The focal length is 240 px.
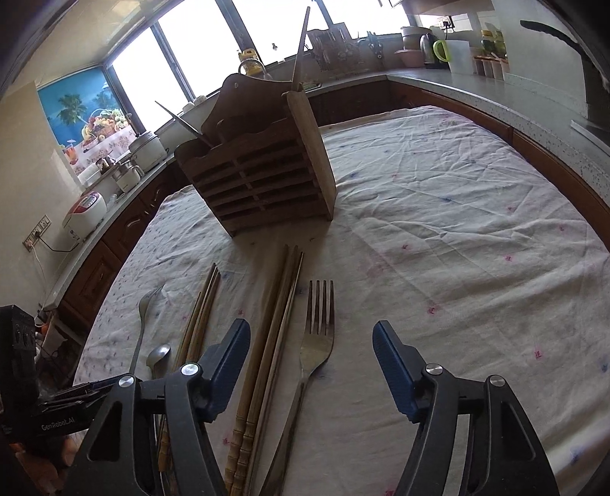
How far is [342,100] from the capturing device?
0.984 meters

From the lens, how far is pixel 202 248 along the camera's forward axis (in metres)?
0.308

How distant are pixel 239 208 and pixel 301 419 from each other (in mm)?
225

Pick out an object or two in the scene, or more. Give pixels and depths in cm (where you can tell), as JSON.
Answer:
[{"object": "wooden utensil holder", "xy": [263, 179], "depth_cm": 22.7}, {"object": "fork", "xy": [316, 343], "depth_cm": 15.9}, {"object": "rice cooker", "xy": [86, 212]}]

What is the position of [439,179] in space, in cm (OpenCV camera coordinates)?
(15.1, -9.5, 23.1)

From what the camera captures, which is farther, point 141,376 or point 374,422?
point 141,376

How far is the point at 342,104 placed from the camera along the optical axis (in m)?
1.004

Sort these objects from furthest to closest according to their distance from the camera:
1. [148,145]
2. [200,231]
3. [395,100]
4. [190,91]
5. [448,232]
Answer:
[190,91] > [148,145] > [395,100] > [200,231] > [448,232]

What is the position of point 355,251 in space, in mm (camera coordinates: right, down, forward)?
(41, -9, 205)

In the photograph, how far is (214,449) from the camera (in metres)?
0.119

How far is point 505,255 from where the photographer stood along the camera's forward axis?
0.464 ft

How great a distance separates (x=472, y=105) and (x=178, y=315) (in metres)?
0.630

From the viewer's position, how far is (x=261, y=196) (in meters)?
0.243

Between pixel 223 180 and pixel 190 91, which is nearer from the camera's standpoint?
pixel 223 180

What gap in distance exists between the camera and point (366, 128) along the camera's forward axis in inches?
16.46

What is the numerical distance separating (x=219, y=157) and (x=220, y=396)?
21.6cm

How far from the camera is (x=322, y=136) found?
0.450m

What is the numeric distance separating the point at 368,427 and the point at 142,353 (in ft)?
0.824
